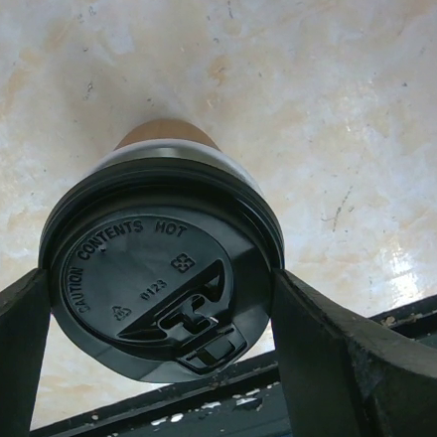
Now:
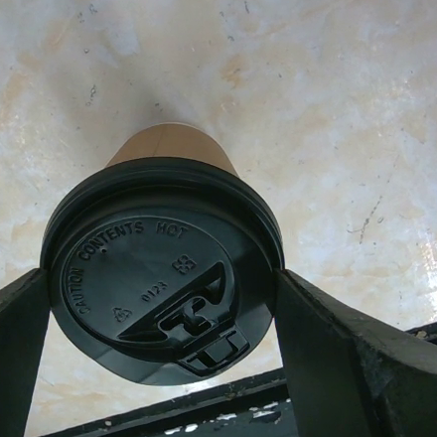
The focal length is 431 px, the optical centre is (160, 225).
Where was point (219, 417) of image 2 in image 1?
[204, 406]
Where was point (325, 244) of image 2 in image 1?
[301, 232]
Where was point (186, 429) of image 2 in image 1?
[171, 419]
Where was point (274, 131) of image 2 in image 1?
[255, 126]
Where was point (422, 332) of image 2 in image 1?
[391, 317]
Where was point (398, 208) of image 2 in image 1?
[366, 197]
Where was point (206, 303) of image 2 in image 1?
moved
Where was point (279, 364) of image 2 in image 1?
[260, 351]
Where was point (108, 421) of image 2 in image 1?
[95, 415]
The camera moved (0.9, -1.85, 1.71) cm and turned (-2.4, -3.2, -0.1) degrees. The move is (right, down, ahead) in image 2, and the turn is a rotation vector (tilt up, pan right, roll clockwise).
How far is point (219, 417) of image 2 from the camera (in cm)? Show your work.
In image 1: (204, 406)
Lens distortion: small
Corrected for the turn = (204, 406) rotated by (2.4, 3.2, 0.1) degrees = (227, 386)
Shift in y = 386 - 417 = -31 px
Pixels from centre = 386 - 225 = 161 px
Depth = (focal length * move down - pixels from centre * move ahead) / shift = (431 * (-1.85) - 161 * 1.71) / (-31) = (-797.35 - 275.31) / (-31) = -1072.66 / (-31) = 34.6 cm
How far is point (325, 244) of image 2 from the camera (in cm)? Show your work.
In image 1: (301, 232)
Lens distortion: small
Corrected for the turn = (301, 232) rotated by (2.4, 3.2, 0.1) degrees = (328, 214)
Shift in y = 214 - 244 = -30 px
Pixels from centre = 214 - 225 = -11 px
Depth = (focal length * move down - pixels from centre * move ahead) / shift = (431 * (-1.85) - (-11) * 1.71) / (-30) = (-797.35 - (-18.81)) / (-30) = -778.54 / (-30) = 26.0 cm
